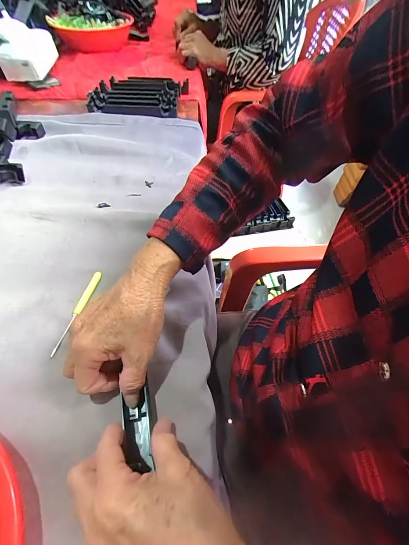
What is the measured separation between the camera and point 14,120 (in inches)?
20.79

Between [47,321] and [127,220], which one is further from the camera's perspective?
[127,220]

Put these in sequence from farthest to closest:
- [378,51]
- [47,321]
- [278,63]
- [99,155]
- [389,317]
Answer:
[278,63]
[99,155]
[47,321]
[378,51]
[389,317]

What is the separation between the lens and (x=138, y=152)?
0.515 meters

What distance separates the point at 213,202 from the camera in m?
0.254

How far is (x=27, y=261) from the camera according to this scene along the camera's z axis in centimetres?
36.0

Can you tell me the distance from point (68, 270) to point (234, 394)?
0.914 feet

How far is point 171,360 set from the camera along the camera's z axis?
0.281 metres

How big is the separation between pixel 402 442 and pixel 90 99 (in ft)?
2.512

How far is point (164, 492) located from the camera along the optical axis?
15.4 cm

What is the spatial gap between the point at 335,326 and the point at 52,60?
1016 millimetres

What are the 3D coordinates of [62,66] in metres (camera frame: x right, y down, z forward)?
(-0.405, -0.579, 0.783)

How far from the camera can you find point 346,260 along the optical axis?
8.90 inches

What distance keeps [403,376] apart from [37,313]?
0.350m

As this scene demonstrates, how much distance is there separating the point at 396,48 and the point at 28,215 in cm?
46.7

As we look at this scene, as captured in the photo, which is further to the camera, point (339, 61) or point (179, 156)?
point (179, 156)

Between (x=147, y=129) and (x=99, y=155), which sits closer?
(x=99, y=155)

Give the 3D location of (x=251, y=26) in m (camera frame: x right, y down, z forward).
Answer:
(0.128, -0.676, 0.788)

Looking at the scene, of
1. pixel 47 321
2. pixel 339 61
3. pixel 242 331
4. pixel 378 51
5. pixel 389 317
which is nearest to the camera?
pixel 389 317

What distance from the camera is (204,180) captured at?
0.256 metres

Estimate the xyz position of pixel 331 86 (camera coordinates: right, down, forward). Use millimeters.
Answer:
(99, -145, 222)

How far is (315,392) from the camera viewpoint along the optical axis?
0.216 meters

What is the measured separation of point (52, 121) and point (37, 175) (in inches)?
7.24
